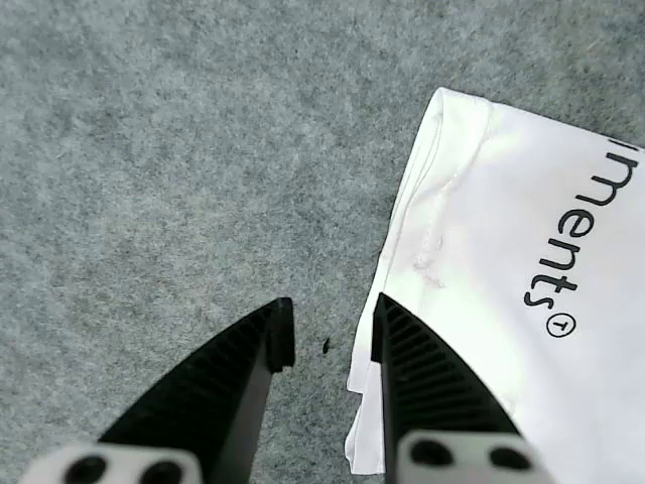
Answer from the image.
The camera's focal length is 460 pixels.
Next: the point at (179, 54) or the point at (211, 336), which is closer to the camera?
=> point at (179, 54)
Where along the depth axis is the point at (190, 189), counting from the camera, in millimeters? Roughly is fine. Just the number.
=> 179
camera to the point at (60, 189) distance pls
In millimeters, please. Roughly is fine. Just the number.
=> 180
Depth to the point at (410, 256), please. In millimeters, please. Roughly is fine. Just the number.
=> 183
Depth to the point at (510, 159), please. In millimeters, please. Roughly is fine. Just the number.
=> 170
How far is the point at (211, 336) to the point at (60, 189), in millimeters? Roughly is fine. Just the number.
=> 84
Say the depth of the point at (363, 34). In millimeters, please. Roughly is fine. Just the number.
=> 162
